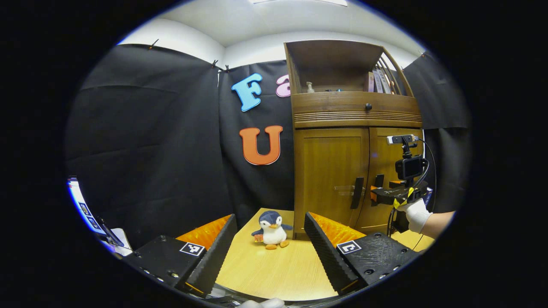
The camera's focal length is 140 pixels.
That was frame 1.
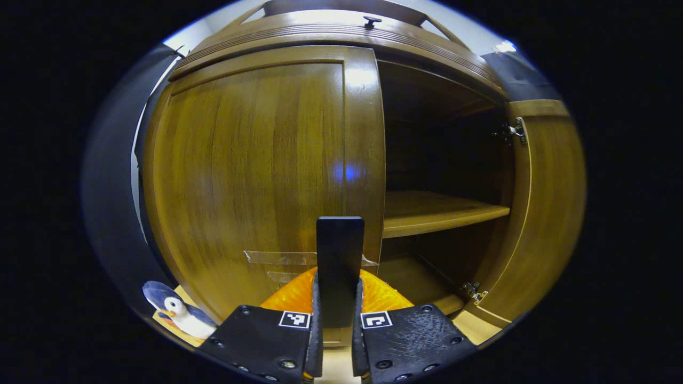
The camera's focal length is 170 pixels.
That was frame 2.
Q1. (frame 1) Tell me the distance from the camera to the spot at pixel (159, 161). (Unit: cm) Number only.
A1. 53.5

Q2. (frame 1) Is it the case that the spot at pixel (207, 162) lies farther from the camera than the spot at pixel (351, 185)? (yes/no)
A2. yes

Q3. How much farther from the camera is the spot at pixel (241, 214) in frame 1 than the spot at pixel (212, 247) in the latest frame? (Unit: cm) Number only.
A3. 90.4

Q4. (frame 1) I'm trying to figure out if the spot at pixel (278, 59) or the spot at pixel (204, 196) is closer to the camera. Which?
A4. spot at pixel (204, 196)

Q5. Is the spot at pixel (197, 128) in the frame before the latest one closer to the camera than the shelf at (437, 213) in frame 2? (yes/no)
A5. no

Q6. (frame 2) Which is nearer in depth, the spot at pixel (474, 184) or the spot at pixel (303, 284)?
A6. spot at pixel (303, 284)

